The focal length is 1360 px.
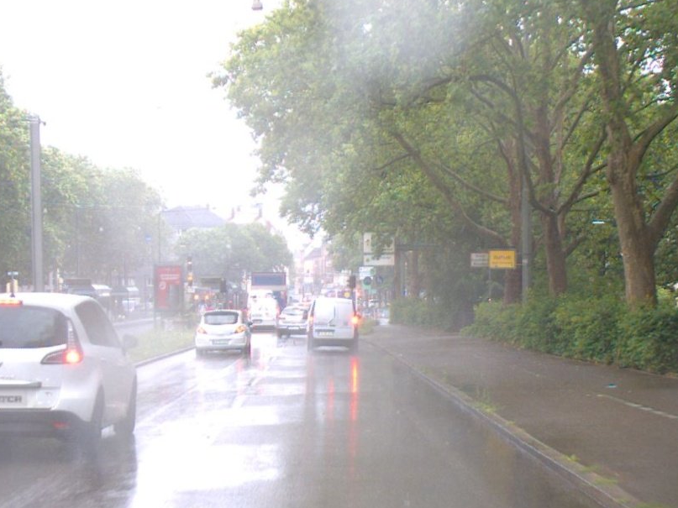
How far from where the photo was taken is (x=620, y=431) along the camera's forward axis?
52.3ft

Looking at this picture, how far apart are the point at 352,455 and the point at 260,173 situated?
33291 mm

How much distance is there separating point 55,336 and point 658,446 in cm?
634

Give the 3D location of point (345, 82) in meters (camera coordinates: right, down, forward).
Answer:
(0.17, -4.20, 35.18)

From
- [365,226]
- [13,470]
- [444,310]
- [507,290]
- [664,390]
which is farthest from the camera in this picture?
[365,226]

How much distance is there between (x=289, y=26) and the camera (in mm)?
41500

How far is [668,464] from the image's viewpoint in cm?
1261

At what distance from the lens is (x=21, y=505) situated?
42.7 ft

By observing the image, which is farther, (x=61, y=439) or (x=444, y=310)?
(x=444, y=310)

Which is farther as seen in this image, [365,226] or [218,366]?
[365,226]

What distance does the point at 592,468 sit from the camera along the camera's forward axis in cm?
1256

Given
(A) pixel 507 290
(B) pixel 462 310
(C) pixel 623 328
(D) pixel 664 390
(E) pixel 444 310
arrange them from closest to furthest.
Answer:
(D) pixel 664 390 < (C) pixel 623 328 < (A) pixel 507 290 < (B) pixel 462 310 < (E) pixel 444 310

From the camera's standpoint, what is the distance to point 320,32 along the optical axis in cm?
3361

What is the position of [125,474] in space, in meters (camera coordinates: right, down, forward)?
(-2.06, 2.04, 13.09)

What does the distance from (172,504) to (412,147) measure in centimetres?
4503

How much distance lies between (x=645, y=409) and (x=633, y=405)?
0.89 m

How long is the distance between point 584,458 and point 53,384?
5248 mm

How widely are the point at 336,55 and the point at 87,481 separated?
76.3ft

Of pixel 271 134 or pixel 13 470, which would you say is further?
pixel 271 134

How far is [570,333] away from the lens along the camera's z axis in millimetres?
35305

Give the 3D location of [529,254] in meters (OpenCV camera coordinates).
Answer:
(6.58, 0.01, 46.65)

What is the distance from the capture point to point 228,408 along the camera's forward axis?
43884 millimetres

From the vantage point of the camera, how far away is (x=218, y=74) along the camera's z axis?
167 ft
